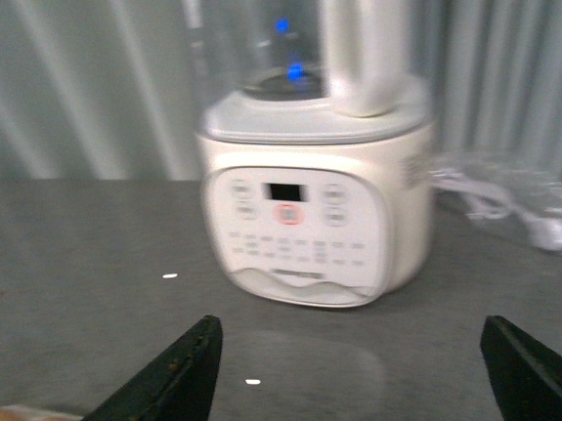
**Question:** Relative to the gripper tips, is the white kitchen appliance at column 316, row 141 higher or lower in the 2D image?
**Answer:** Higher

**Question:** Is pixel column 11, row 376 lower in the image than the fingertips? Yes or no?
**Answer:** Yes

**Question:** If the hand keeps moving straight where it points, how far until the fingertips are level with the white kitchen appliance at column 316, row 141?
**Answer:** 18.7 centimeters

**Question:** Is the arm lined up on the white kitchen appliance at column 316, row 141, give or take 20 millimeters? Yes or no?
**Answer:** Yes

